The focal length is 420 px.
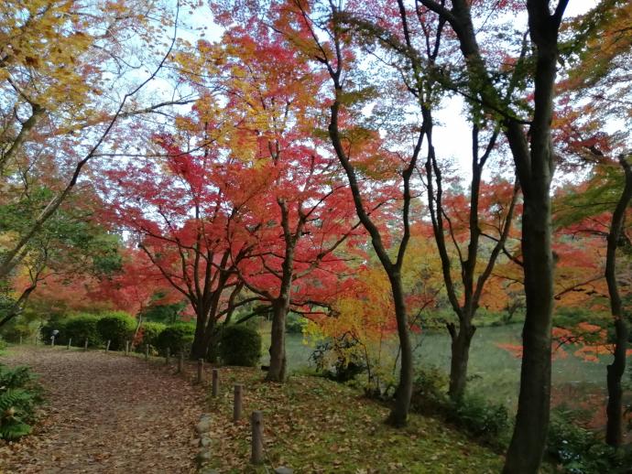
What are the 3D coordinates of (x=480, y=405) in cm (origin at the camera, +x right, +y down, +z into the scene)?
(296, 305, 752)

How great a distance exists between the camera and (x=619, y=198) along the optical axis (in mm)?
8164

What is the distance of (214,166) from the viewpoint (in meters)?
10.3

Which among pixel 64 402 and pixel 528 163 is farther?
pixel 64 402

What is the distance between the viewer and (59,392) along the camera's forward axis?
9703 millimetres

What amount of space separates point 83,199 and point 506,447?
11.1m

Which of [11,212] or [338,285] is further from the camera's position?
[338,285]

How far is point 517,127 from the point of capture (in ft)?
14.7

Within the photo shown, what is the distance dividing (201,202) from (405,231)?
609 cm

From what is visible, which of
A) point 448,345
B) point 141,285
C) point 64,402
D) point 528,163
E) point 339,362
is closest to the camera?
point 528,163

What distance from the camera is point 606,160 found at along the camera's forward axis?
8.41 meters

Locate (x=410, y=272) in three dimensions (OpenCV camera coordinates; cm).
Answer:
(282, 105, 1241)

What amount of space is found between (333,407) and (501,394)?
8839 mm

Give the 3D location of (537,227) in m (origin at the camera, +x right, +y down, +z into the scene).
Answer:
(2.20, -0.10, 4.14)

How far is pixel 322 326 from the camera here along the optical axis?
399 inches

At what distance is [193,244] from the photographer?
1234 cm

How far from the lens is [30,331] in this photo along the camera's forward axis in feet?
76.7

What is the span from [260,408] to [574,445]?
529 centimetres

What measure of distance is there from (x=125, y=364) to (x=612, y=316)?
14.4 meters

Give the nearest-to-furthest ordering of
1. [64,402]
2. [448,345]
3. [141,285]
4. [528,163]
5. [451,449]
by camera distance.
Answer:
[528,163] < [451,449] < [64,402] < [141,285] < [448,345]

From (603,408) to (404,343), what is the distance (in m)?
10.2

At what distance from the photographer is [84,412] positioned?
8102 mm

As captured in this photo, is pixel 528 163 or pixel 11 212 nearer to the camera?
pixel 528 163
